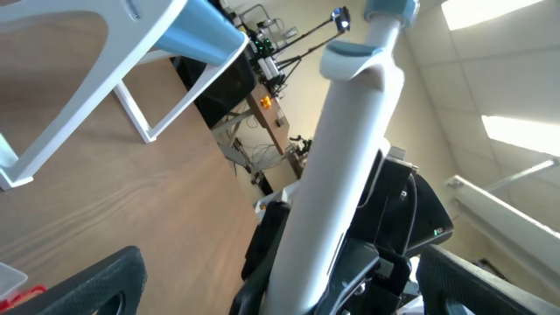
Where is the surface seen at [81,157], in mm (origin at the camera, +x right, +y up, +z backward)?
(-283, 3, -415)

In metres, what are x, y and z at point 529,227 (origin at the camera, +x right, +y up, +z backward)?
(2.907, -0.775, -3.195)

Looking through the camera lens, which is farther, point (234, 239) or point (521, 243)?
point (521, 243)

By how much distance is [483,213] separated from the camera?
3.85m

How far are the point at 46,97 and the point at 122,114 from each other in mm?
148

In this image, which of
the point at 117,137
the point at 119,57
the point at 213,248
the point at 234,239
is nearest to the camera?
the point at 119,57

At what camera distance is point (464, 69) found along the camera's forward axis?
3.61 meters

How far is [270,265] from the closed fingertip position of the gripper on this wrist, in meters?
0.04

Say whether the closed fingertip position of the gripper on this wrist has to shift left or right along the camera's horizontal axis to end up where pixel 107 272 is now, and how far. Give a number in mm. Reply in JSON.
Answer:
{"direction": "left", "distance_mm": 48}

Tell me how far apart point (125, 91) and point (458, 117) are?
15.545 ft

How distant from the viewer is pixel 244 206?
3.124ft

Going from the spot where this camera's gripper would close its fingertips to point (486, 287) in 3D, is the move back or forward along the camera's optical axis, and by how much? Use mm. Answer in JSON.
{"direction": "back", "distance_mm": 30}

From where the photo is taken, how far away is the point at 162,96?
2.464 feet

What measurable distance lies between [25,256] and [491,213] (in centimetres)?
466.9

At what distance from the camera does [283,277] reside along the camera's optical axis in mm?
118

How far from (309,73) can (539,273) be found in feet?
11.69

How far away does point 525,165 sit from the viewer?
3.44 meters

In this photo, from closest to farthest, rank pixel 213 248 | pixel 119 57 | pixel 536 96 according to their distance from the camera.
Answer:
pixel 119 57 → pixel 213 248 → pixel 536 96

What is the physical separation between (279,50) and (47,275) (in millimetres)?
3383

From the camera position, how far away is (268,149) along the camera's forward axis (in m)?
3.52

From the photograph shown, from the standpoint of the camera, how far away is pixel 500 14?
9.053 ft

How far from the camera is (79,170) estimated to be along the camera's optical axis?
1.317ft

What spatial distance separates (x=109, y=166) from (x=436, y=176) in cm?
526.2

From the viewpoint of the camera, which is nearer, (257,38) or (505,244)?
(257,38)

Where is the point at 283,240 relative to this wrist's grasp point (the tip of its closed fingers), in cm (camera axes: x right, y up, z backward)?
(0.4, 0.1, -2.3)

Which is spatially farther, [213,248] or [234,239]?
[234,239]

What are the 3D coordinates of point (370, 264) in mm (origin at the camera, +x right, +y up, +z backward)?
(54, -60, -159)
